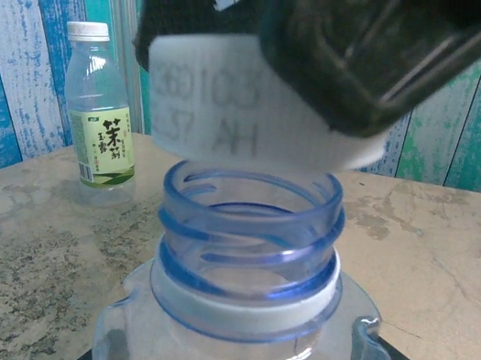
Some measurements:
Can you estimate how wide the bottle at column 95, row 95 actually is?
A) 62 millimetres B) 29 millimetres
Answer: A
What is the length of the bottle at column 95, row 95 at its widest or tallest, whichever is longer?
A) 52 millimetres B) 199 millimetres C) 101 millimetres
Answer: B
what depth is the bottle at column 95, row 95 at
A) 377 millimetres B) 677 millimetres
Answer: A
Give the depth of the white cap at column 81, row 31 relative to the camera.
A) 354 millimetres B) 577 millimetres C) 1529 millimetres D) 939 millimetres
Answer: A
